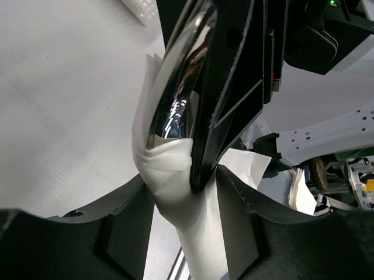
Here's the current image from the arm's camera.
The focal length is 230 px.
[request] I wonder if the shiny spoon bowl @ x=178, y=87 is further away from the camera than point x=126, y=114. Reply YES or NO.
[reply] NO
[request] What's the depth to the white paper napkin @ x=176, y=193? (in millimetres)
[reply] 127 millimetres
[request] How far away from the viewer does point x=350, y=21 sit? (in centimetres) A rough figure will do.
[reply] 20 centimetres
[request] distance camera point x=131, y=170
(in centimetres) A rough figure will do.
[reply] 37 centimetres
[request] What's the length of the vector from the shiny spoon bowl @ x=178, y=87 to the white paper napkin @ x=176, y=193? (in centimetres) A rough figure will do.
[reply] 6 centimetres
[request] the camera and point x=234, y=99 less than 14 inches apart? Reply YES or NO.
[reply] YES
